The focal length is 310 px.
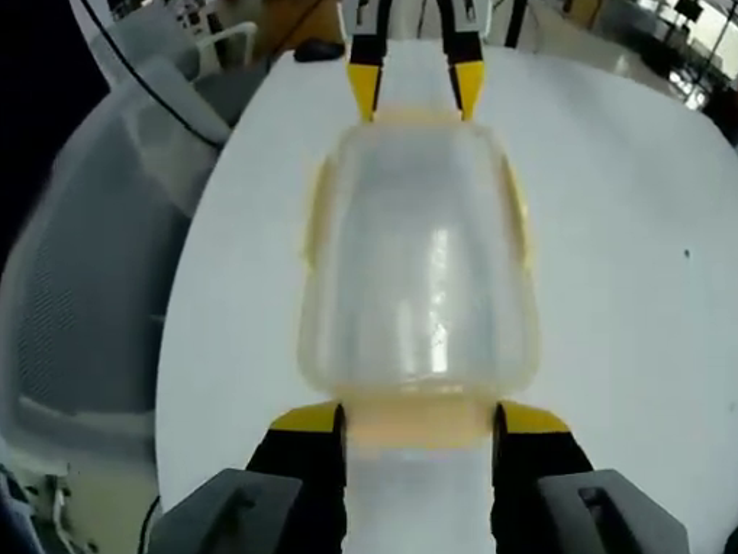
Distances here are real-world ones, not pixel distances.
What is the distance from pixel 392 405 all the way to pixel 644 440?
239 mm

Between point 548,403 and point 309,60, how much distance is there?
23.48 inches

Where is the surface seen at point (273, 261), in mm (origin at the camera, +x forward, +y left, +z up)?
(264, 85, 13)

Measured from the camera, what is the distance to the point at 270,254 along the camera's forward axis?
0.268 meters

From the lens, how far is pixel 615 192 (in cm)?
26.2

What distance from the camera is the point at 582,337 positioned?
20.3 cm

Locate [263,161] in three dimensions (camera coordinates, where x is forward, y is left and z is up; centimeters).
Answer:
(32.6, 12.7, 13.2)

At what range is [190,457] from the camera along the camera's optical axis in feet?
0.639

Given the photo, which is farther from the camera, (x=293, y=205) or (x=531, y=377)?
(x=293, y=205)

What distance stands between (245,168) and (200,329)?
0.621 feet

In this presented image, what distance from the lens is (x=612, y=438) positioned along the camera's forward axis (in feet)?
0.529

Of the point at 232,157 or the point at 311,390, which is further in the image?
the point at 232,157

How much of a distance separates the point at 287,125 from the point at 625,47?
5.224m

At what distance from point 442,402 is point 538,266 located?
178 mm

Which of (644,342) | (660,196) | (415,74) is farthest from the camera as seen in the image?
(415,74)

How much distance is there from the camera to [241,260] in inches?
10.58

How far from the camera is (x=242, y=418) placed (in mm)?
208

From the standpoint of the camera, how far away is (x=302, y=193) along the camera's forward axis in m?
0.295

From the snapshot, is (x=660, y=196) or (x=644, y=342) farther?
(x=660, y=196)

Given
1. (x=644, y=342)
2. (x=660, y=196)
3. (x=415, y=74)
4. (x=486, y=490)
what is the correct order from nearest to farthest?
(x=486, y=490) → (x=644, y=342) → (x=660, y=196) → (x=415, y=74)

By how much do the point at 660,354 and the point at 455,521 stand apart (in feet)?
0.765

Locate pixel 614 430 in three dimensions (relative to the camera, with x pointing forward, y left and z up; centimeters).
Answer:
(16.4, -19.0, -12.7)

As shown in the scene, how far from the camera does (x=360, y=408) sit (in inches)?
4.55
